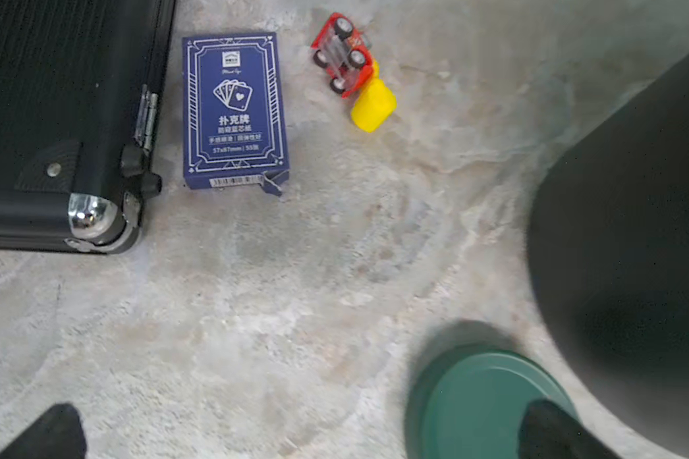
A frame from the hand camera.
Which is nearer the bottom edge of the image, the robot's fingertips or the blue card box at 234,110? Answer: The robot's fingertips are nearer the bottom of the image than the blue card box at 234,110.
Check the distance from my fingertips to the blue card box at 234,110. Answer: I estimate 7.4 in.
